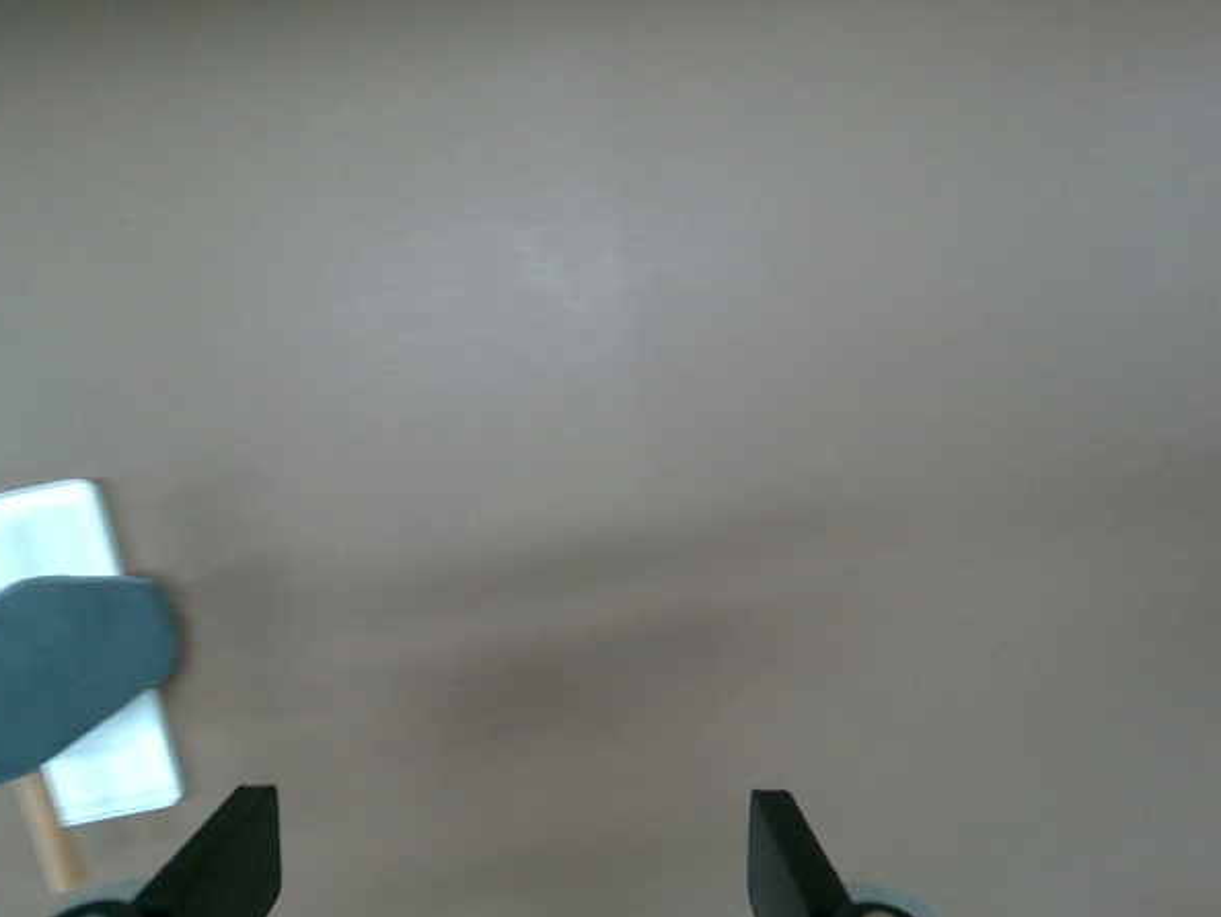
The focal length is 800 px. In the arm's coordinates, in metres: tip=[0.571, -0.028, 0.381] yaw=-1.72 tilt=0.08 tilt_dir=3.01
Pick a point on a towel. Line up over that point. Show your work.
Towel: pixel (27, 669)
Going straight down, the gripper lands at: (553, 501)
Offset right in the image ≈ -0.285 m
Offset up in the image ≈ -0.064 m
Image right, in the arm's axes = (cos(yaw), sin(yaw)) = (cos(-1.72), sin(-1.72)) = (-0.149, -0.989)
Image up, in the arm's axes = (-sin(yaw), cos(yaw)) = (0.989, -0.149)
Move = offset right * image right + offset up * image up = -0.285 * (-0.149, -0.989) + (-0.064) * (0.989, -0.149) = (-0.021, 0.291) m
New position = tip + move = (0.571, -0.028) + (-0.021, 0.291) = (0.550, 0.263) m
Distance to move = sqrt((-0.021)^2 + 0.291^2) = 0.292 m
Lined up already (within 0.02 m)? 0.292 >= 0.02, so no
